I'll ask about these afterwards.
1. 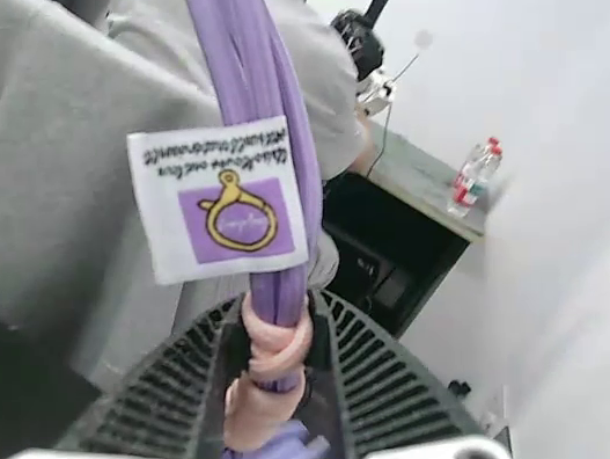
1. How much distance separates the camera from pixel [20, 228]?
657 mm
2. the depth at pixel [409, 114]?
1797 mm
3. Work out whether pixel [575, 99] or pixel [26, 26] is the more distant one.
pixel [575, 99]
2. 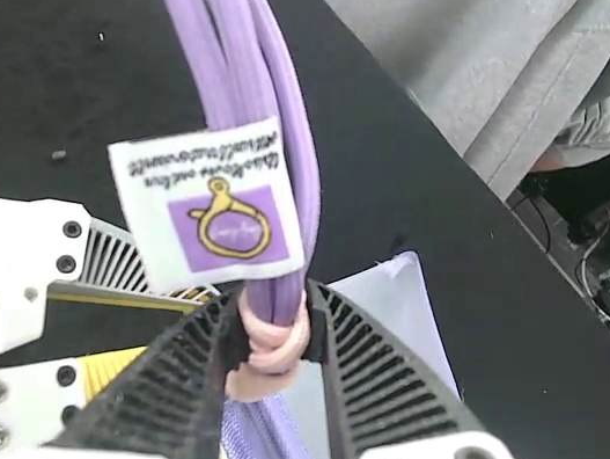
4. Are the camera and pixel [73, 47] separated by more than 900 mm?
no
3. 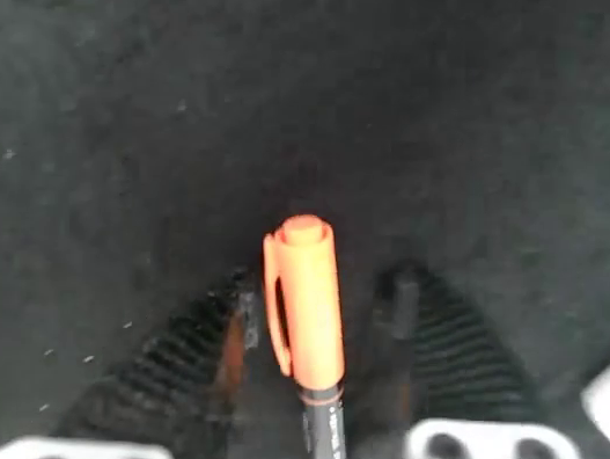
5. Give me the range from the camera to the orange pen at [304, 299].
114 mm
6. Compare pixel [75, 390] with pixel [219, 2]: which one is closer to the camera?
pixel [219, 2]
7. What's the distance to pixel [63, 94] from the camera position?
104 mm
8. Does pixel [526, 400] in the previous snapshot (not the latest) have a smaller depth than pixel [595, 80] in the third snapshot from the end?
yes
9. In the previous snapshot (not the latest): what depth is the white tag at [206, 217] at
96 mm
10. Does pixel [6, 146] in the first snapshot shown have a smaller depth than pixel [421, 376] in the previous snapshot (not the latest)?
no
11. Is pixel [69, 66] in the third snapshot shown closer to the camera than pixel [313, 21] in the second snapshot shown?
yes
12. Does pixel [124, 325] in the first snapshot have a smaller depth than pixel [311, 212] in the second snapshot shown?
no
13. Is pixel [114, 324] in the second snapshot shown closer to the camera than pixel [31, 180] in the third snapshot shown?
no
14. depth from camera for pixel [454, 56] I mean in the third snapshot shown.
98 mm
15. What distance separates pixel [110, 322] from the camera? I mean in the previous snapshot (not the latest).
298 mm
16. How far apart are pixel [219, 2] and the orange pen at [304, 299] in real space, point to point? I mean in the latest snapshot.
62 mm
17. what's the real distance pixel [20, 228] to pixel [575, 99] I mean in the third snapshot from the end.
1568 mm
